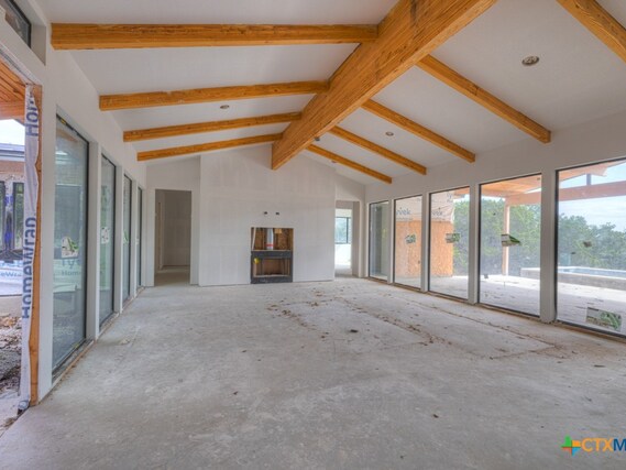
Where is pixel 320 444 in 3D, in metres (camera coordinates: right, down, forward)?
(0.05, 1.30, 2.07)

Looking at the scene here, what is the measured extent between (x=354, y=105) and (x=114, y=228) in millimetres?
3914

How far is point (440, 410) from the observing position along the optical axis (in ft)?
8.23

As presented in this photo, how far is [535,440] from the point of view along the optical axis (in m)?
2.16

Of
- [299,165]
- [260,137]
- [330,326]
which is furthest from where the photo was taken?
[299,165]

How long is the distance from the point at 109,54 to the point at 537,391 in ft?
16.2

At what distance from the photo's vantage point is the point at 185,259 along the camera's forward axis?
42.2 ft

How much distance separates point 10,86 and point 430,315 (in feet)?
20.3

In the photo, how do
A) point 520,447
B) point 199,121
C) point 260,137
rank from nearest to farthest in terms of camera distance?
point 520,447
point 199,121
point 260,137

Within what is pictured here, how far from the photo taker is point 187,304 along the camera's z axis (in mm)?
6043

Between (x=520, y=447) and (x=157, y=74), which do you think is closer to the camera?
(x=520, y=447)

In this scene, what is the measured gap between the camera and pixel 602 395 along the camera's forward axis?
2.80 metres

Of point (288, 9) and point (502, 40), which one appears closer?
point (288, 9)

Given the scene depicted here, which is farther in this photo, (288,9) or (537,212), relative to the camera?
(537,212)

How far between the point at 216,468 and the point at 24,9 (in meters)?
3.25

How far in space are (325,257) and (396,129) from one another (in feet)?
13.7

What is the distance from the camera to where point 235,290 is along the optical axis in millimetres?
7629

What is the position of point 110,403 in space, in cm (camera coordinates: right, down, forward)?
(-154, 128, 250)

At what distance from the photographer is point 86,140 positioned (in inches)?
145

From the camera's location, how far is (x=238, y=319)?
505cm

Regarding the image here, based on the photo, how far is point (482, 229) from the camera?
6.47 m

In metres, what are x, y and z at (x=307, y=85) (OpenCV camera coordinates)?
(-0.09, -2.22, 4.92)

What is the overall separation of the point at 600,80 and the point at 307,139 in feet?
13.3
